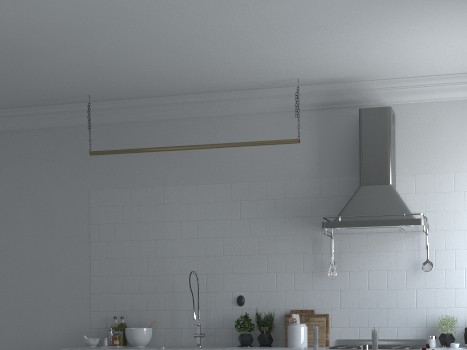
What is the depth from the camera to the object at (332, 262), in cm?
780.2
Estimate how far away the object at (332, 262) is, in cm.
783.4
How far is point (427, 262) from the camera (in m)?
7.596
